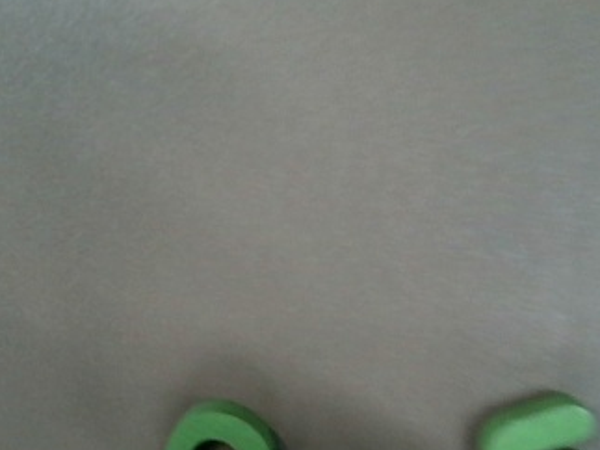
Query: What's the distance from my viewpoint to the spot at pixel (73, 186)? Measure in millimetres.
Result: 158 mm.
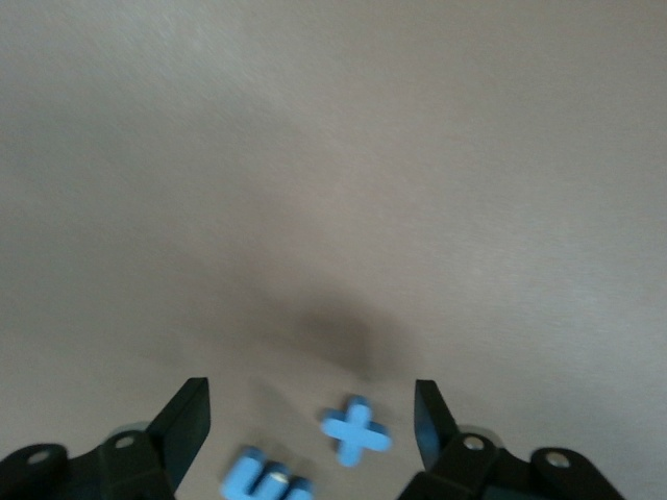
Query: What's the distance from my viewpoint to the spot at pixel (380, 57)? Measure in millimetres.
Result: 162 mm.
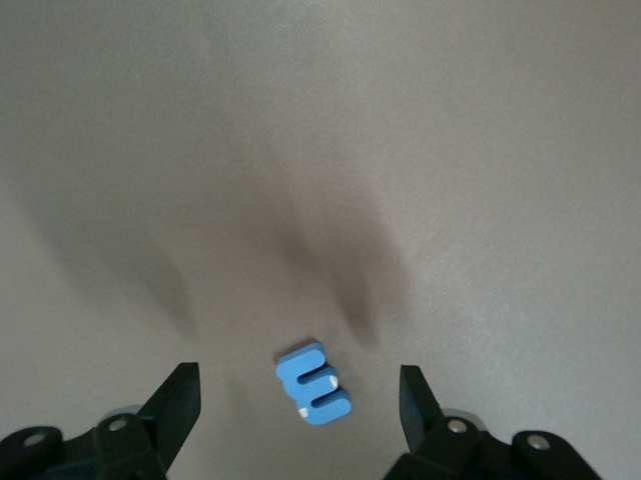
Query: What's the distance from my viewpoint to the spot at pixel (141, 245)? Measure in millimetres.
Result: 176 mm.
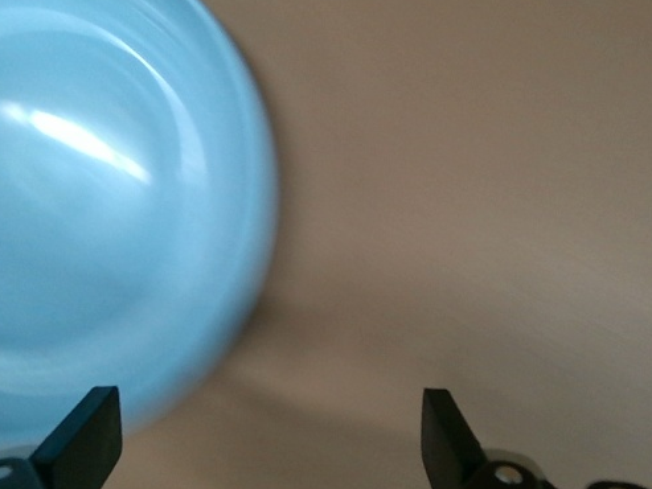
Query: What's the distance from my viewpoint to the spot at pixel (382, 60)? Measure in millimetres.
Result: 212 mm.
